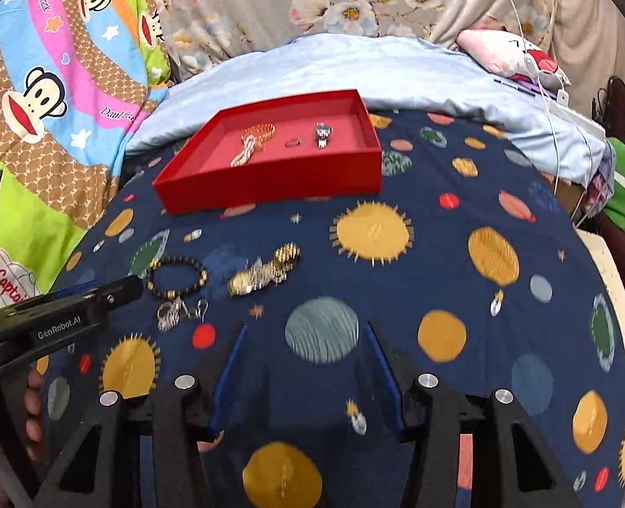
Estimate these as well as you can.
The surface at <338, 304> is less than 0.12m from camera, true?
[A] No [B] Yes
A

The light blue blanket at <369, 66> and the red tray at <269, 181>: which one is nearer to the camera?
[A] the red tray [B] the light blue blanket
A

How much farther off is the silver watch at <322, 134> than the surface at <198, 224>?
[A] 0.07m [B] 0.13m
A

